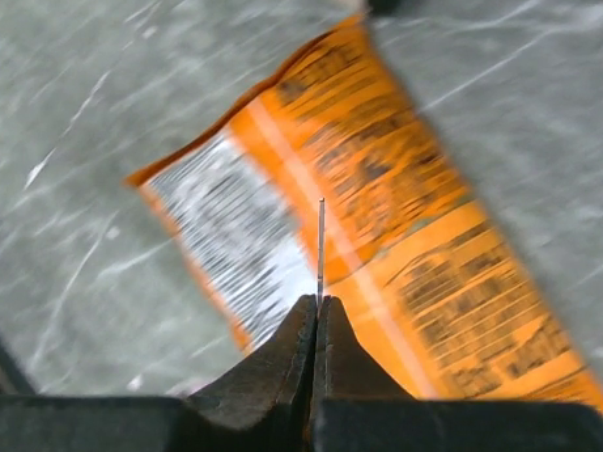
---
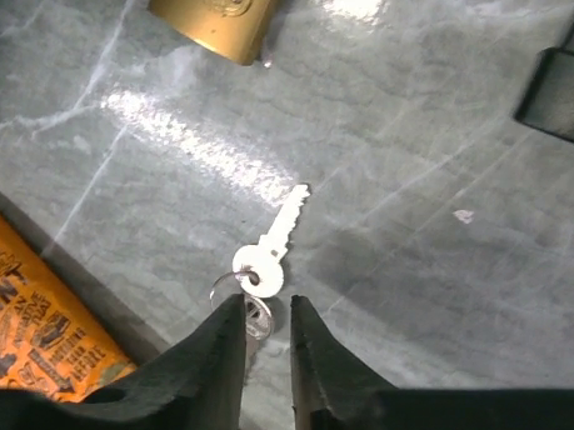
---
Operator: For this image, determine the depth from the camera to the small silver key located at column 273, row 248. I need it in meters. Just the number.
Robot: 0.171
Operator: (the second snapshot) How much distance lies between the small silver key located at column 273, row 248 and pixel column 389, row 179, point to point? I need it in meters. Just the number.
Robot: 0.047
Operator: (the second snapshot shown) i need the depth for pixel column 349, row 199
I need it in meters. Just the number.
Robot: 0.156
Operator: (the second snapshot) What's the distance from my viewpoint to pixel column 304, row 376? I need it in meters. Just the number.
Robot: 0.087
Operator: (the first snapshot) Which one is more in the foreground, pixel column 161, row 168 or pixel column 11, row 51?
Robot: pixel column 161, row 168
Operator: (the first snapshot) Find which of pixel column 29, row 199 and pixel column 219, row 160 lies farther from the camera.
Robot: pixel column 29, row 199
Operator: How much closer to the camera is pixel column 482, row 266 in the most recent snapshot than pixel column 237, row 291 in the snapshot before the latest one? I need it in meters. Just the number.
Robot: 0.156
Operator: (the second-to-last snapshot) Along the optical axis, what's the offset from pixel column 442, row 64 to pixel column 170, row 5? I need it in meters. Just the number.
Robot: 0.073
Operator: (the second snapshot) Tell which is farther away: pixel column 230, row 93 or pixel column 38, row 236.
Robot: pixel column 38, row 236
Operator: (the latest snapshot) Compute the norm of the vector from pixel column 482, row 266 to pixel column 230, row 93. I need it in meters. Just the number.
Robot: 0.095
